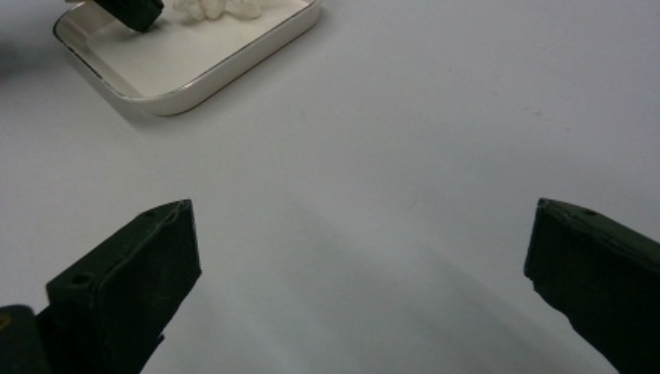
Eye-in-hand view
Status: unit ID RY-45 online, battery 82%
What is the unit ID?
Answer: The unit ID is RY-45.
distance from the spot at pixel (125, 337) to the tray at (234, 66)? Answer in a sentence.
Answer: distance from the spot at pixel (125, 337) to the tray at (234, 66) is roughly 16.3 centimeters
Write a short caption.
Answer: Open dark gripper jaws over a pale surface, with a tray of whitish lumps at the top.
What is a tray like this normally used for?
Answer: Holding or carrying items
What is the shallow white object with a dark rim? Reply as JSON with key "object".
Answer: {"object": "tray"}
